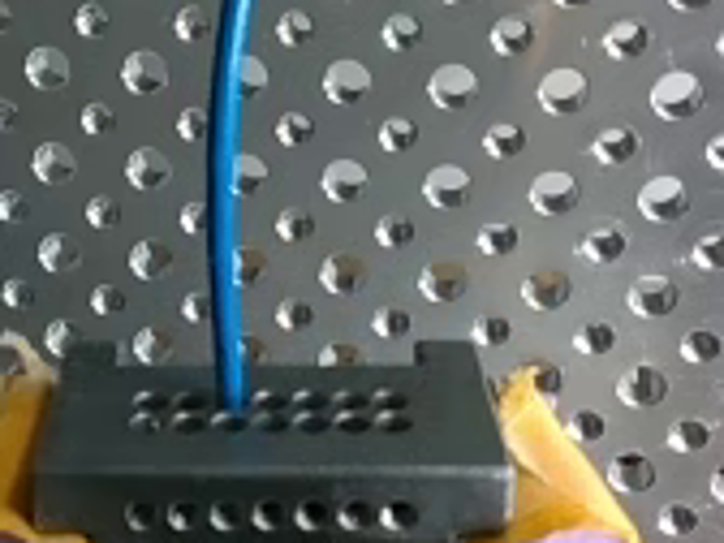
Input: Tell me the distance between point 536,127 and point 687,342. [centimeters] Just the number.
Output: 5.4
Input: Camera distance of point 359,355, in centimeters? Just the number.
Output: 27.1
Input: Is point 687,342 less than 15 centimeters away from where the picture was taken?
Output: Nope.
